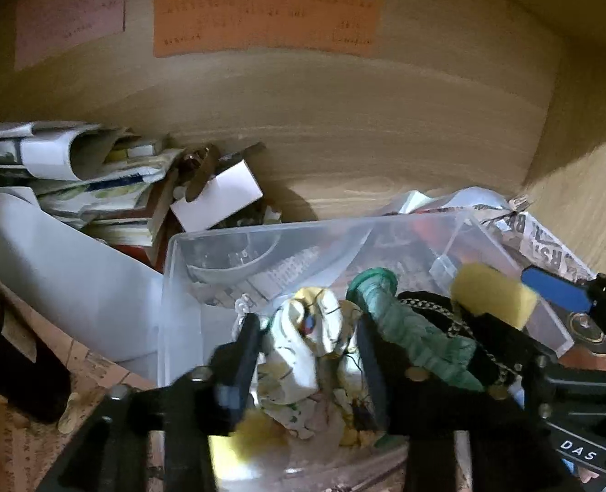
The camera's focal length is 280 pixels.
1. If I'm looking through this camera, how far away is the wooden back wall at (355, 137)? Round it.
28 centimeters.
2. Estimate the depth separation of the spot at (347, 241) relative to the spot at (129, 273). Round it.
6 centimeters.
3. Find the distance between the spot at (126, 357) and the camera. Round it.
16 centimeters.
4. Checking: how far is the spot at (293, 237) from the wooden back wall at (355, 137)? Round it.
14 centimeters.
